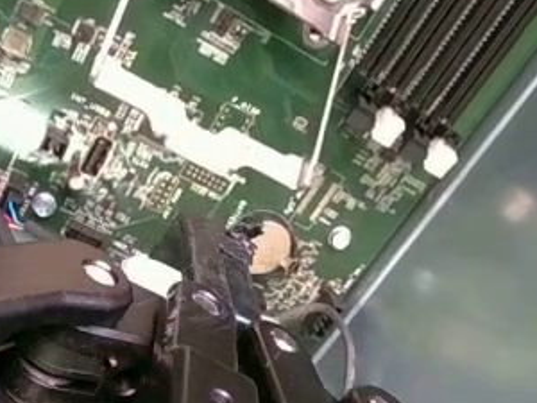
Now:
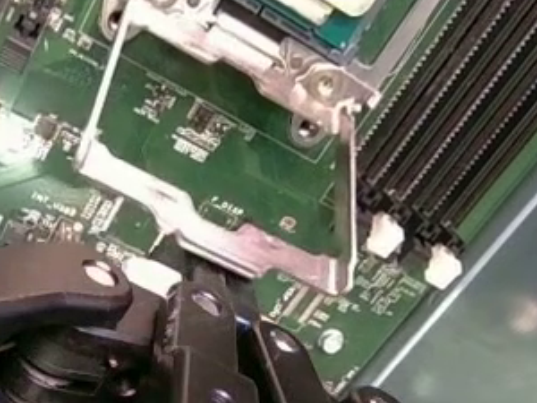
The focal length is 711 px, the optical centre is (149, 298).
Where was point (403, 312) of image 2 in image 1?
[405, 210]
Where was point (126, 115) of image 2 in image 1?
[155, 20]
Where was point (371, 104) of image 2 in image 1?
[374, 7]
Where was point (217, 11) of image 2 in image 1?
out of view
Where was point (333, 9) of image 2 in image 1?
out of view
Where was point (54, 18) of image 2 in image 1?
out of view
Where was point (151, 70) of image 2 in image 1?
out of view
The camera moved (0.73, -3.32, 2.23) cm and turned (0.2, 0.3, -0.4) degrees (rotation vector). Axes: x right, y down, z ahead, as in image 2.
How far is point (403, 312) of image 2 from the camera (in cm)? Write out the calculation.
In image 1: (405, 210)
Lens distortion: small
With the camera's turn undone = (405, 210) rotated by (-0.2, -0.3, 0.4) degrees = (401, 214)
Disparity in y = 214 - 312 = -98 px
Pixels from centre = 214 - 298 = -84 px
Depth = (focal length × move down - pixels from centre × move ahead) / disparity = (711 × (-3.32) - (-84) × 2.23) / (-98) = (-2360.52 - (-187.32)) / (-98) = -2173.2 / (-98) = 22.2 cm
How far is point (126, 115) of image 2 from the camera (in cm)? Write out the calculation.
In image 1: (155, 20)
Lens distortion: small
With the camera's turn undone = (155, 20) rotated by (-0.2, -0.3, 0.4) degrees = (153, 23)
Disparity in y = 23 - 115 = -92 px
Pixels from centre = 23 - 298 = -275 px
Depth = (focal length × move down - pixels from centre × move ahead) / disparity = (711 × (-3.32) - (-275) × 2.23) / (-92) = (-2360.52 - (-613.25)) / (-92) = -1747.27 / (-92) = 19.0 cm
